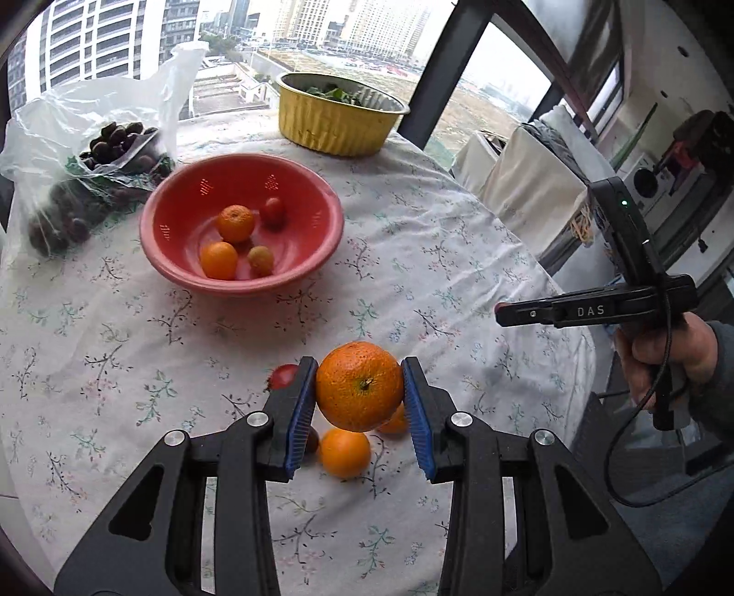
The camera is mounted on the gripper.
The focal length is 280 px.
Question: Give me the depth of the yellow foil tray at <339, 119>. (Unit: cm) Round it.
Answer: 37 cm.

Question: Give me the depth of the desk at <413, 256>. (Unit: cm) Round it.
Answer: 35 cm.

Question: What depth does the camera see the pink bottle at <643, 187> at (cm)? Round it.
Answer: Not in view.

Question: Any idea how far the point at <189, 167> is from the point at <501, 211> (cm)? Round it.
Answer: 97 cm.

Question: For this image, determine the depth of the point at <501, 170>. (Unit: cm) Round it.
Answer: 84 cm.

